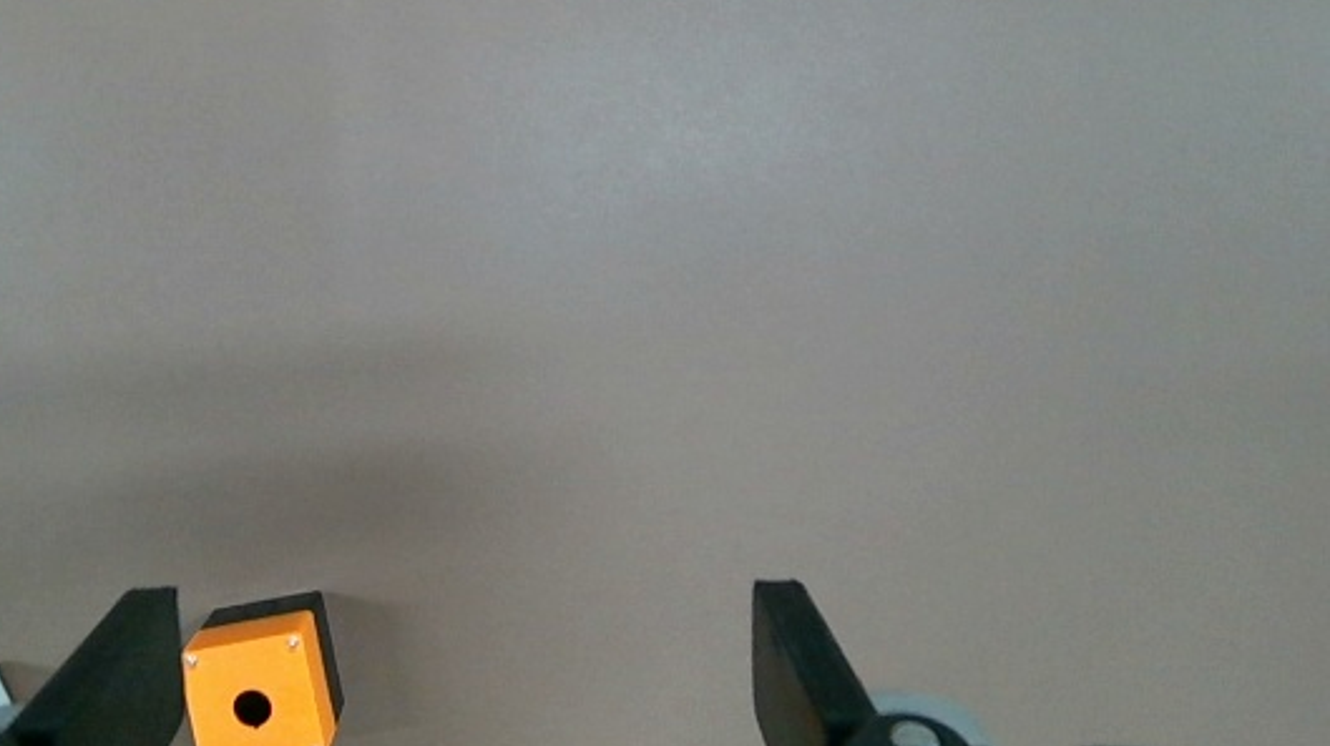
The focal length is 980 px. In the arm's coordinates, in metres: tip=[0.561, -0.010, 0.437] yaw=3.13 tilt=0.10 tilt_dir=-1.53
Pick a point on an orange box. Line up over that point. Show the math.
Orange box: pixel (260, 664)
Where the gripper would land: (512, 329)
Error right in the picture ≈ -0.146 m
Error up in the picture ≈ -0.184 m
Picture right, in the arm's axes = (cos(yaw), sin(yaw)) = (cos(3.13), sin(3.13)) = (-1.000, 0.012)
Picture up, in the arm's axes = (-sin(yaw), cos(yaw)) = (-0.012, -1.000)
Move = error right × picture right + error up × picture up = -0.146 × (-1.000, 0.012) + (-0.184) × (-0.012, -1.000) = (0.148, 0.182) m
Target = tip + move = (0.561, -0.010) + (0.148, 0.182) = (0.709, 0.172) m
Distance to move = √(0.148² + 0.182²) = 0.235 m
Lined up to begin with (within 0.02 m)? 0.235 ≥ 0.02, so no
